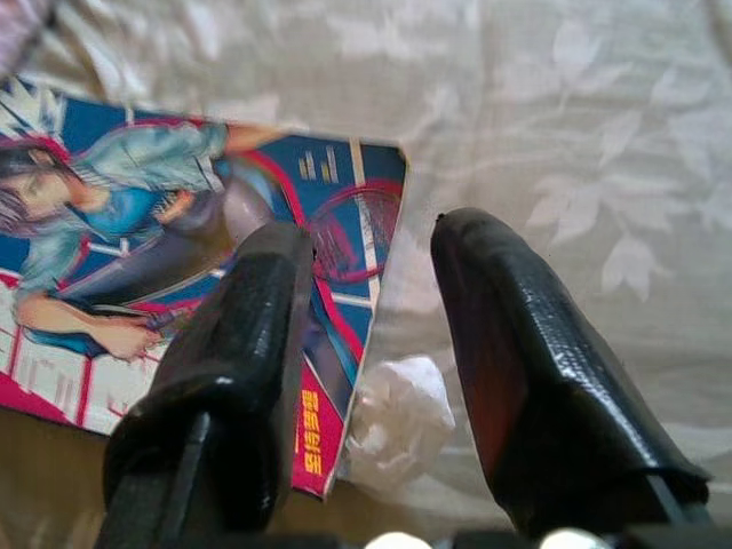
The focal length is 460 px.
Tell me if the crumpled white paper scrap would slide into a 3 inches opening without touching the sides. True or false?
true
